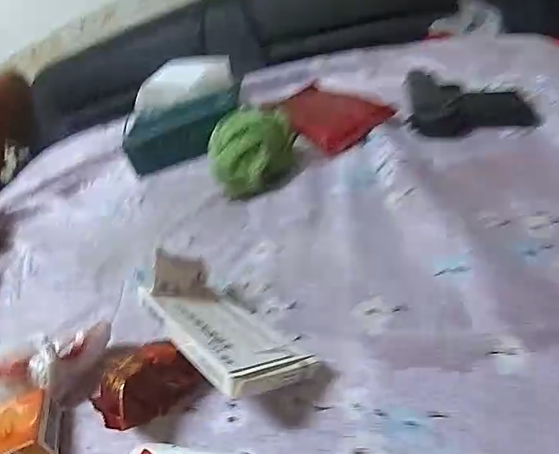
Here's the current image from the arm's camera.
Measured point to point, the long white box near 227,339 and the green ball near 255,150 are 21.2 centimetres apart.
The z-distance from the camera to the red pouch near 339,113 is 48.8 centimetres.
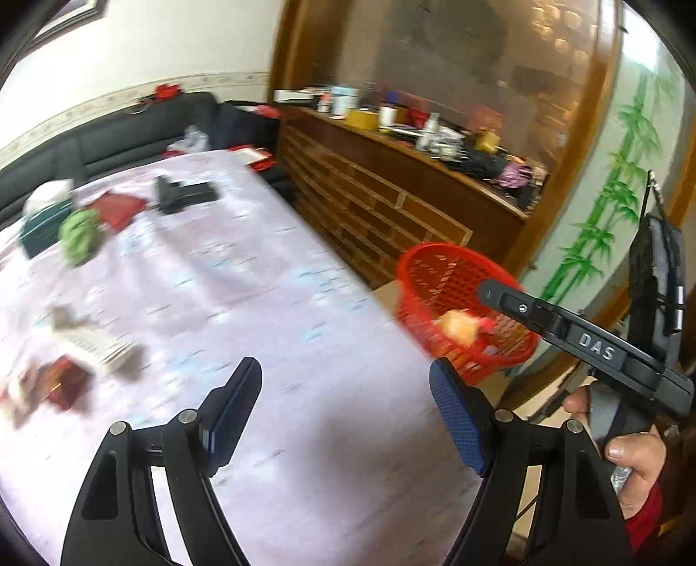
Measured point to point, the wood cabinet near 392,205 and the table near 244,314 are 57.0 centimetres apart.
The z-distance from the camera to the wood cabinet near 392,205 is 71.4 centimetres.
